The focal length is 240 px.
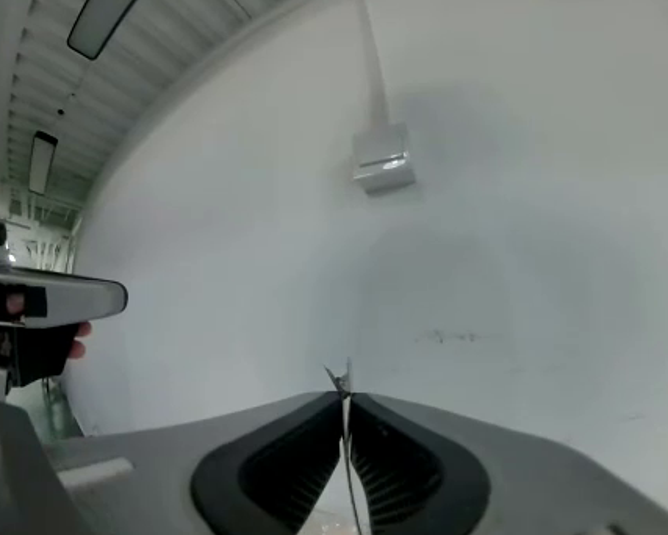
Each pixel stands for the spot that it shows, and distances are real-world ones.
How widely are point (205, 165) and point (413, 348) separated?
2.269 feet

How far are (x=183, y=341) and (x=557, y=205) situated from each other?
766mm

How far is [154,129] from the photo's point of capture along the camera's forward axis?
1.003 metres

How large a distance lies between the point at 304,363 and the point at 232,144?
0.562 meters

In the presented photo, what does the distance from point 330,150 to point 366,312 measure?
29.4 cm

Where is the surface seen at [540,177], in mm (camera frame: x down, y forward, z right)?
(-128, 249, 283)

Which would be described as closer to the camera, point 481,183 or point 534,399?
point 534,399

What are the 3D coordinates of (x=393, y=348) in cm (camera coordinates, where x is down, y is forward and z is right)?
(10.9, 30.2, 8.0)

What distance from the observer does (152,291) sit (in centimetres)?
62.8

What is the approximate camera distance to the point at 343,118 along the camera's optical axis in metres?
0.414

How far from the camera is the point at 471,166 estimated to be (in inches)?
11.65

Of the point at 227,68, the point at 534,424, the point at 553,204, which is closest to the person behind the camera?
the point at 534,424

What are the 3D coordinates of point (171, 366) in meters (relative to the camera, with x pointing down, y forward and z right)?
(0.256, 0.528, -0.429)

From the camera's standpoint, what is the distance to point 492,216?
27.4cm

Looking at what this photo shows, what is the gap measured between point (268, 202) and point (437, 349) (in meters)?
0.394

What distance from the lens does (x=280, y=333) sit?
0.385 metres

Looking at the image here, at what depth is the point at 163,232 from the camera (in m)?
0.652

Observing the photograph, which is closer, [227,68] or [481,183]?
[481,183]

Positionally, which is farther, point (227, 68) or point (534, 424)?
point (227, 68)

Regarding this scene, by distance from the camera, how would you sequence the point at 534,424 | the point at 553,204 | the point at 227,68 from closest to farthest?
the point at 534,424 → the point at 553,204 → the point at 227,68

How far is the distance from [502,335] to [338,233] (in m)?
0.274

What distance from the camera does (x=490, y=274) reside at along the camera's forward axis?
0.866 ft

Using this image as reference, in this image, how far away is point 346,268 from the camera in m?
0.354
